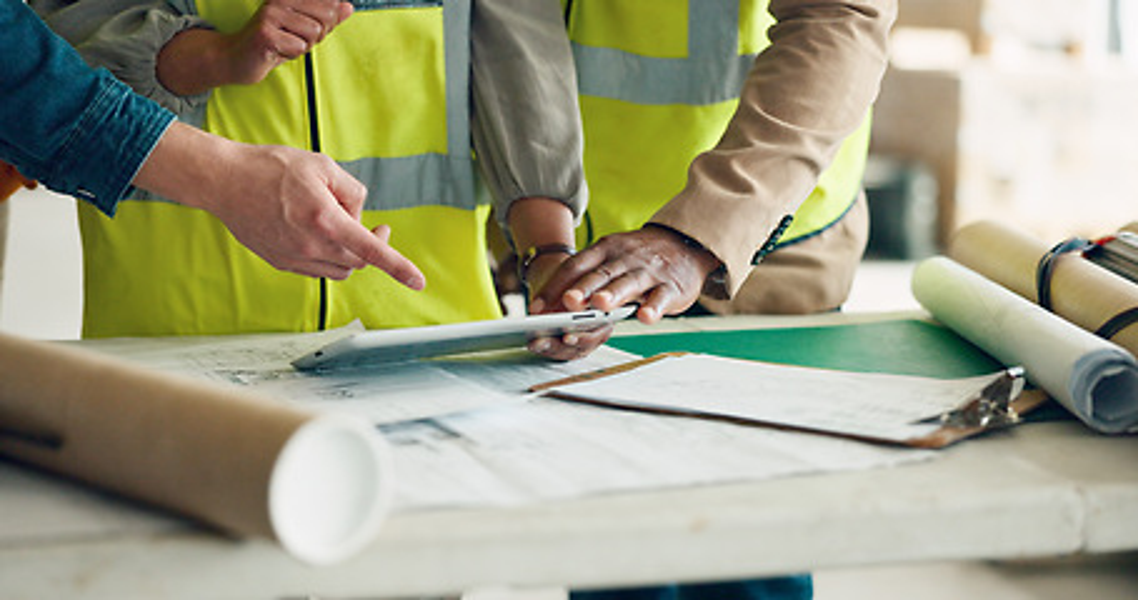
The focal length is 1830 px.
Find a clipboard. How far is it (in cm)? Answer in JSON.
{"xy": [946, 423], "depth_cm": 109.0}
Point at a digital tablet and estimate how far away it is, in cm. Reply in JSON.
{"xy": [451, 338], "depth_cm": 114.5}
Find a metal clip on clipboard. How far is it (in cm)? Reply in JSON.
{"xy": [989, 403], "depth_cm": 112.0}
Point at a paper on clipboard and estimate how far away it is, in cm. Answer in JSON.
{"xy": [804, 398], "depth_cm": 115.1}
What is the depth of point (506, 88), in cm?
151.3
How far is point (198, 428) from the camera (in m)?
0.910
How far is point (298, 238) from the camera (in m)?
1.182
